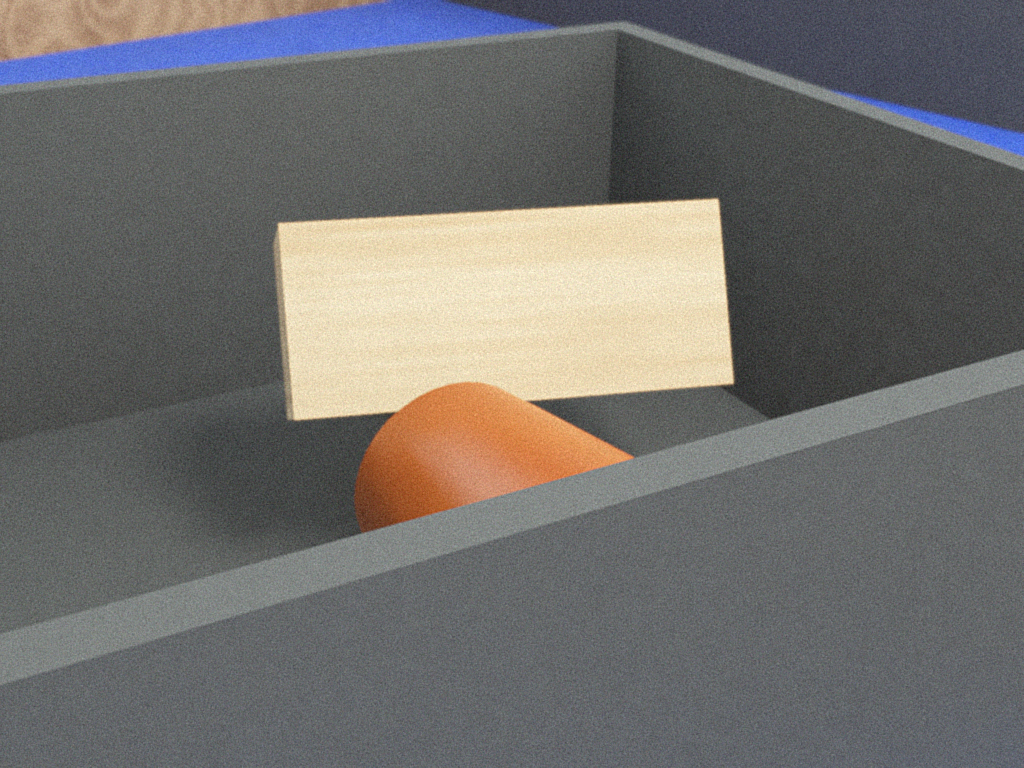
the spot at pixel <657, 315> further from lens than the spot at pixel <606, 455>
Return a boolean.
true
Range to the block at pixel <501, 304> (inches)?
14.8 in
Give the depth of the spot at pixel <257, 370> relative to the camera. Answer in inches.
19.9 in
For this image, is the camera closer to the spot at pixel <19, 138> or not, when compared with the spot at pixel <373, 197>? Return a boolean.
true
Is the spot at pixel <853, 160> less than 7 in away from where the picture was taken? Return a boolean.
false
